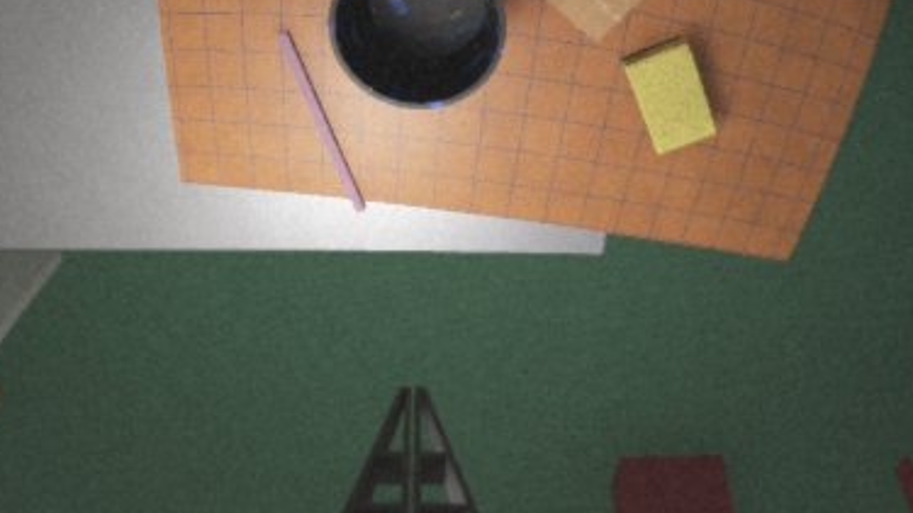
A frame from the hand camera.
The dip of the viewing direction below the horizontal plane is 53 deg.
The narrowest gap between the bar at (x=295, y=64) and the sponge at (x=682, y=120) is 11 inches.
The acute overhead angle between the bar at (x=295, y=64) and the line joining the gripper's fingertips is 70 deg.
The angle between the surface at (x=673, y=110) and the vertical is 90 deg.
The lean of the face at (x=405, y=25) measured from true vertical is 90 deg.
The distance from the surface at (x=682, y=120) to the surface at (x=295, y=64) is 14 inches.
